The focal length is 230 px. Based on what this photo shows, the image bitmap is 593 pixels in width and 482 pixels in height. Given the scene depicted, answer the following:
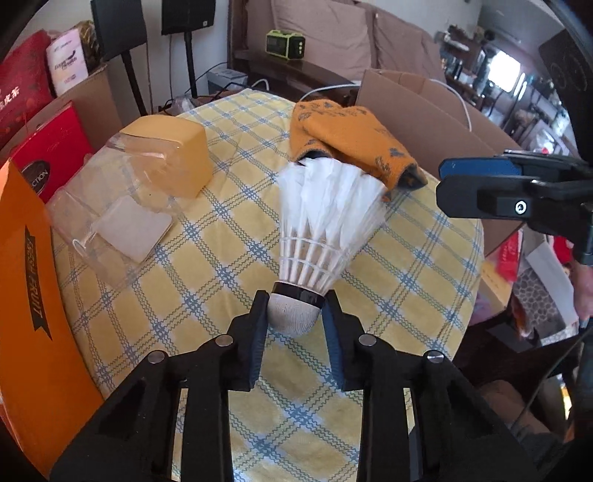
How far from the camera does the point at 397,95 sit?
270mm

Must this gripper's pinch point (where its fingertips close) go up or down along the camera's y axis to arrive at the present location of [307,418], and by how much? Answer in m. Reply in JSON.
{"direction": "down", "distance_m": 0.065}

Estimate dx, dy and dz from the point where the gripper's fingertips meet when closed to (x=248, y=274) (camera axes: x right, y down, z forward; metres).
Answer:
(-0.030, -0.012, 0.016)

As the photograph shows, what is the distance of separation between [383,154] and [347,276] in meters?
0.086

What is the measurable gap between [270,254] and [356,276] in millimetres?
61

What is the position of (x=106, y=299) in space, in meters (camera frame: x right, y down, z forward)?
(-0.137, 0.044, 0.121)

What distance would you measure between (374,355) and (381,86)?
371 mm

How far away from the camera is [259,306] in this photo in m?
0.102

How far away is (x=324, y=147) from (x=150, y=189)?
16.3 cm

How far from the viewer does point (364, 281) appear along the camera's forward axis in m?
0.150

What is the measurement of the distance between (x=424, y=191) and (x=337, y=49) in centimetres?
83.5

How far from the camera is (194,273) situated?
14.2 centimetres

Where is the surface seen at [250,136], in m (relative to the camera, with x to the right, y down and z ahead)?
(-0.049, -0.114, 0.235)

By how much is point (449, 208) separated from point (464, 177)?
16 mm

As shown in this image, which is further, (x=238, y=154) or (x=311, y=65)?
(x=311, y=65)

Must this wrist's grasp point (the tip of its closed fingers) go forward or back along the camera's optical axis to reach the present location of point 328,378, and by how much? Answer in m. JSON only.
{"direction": "back", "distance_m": 0.018}

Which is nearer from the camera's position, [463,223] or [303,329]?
[303,329]

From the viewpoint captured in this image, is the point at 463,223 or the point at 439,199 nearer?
the point at 439,199

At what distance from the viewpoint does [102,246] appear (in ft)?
0.469

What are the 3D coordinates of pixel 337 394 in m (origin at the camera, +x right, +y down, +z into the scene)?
(0.024, 0.089, 0.107)

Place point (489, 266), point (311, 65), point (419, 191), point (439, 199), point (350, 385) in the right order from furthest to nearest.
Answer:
point (311, 65) → point (489, 266) → point (419, 191) → point (439, 199) → point (350, 385)

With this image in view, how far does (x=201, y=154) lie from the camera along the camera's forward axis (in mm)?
156

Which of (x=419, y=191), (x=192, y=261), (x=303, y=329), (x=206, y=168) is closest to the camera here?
(x=303, y=329)

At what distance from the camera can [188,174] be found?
0.153 metres

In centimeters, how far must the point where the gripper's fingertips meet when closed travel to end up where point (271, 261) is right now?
3.4

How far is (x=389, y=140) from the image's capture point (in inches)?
5.99

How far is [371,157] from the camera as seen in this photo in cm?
14.3
